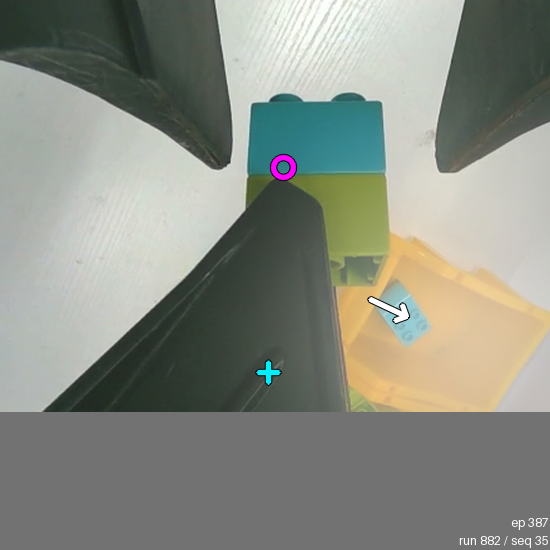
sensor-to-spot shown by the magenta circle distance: 11.5 centimetres
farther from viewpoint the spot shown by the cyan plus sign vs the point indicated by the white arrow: the point indicated by the white arrow
